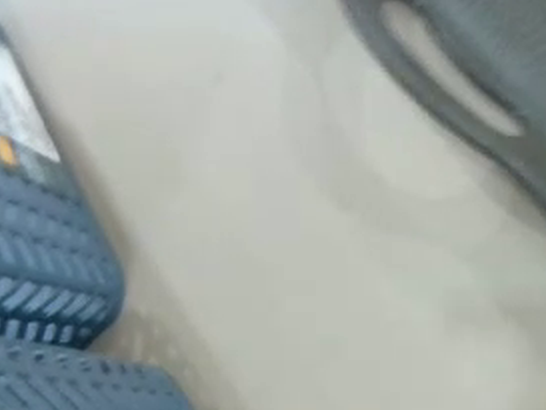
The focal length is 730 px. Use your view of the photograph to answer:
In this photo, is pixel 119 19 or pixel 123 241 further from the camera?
pixel 119 19

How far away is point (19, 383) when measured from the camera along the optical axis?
0.193 m

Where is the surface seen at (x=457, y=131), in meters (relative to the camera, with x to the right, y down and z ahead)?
(0.060, -0.025, 0.235)

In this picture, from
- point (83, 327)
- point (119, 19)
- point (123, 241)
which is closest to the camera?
point (83, 327)

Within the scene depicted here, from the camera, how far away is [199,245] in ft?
1.000

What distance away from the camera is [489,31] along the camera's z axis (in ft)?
0.893

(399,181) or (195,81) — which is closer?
(399,181)

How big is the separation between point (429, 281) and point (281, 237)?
2.47 inches

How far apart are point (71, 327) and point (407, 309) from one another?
0.135m

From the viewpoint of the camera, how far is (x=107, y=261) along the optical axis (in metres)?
0.309

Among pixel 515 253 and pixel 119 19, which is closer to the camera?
pixel 515 253

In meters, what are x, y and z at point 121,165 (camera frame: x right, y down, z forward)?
(-0.070, -0.019, 0.330)

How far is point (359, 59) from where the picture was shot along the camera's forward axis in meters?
0.295

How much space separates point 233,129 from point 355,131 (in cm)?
5.4

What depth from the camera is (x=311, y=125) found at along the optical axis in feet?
0.973

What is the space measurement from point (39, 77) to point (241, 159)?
13.3 centimetres

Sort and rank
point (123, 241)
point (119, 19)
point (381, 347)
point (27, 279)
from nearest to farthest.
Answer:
point (27, 279), point (381, 347), point (123, 241), point (119, 19)

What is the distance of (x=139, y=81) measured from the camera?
33.6 centimetres

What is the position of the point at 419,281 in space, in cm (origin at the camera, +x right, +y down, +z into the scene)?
(5.4, 2.8, 26.6)

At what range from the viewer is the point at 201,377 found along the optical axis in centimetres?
29.2

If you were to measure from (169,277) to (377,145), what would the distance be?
0.103 meters

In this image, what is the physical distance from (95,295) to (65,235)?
2.7cm

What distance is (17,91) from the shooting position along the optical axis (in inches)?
13.28
